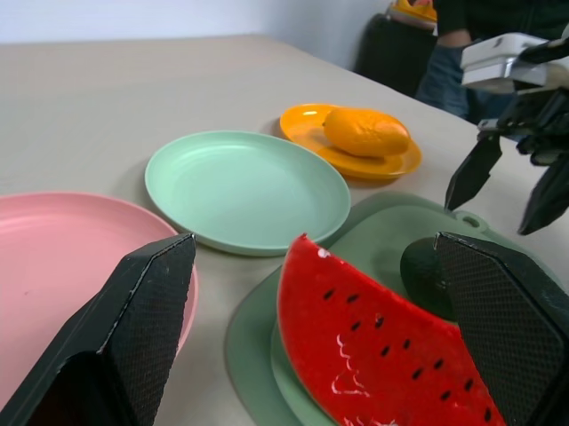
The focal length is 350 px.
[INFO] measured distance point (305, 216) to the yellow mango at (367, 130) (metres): 0.163
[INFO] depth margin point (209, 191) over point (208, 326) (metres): 0.107
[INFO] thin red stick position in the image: Thin red stick not found.
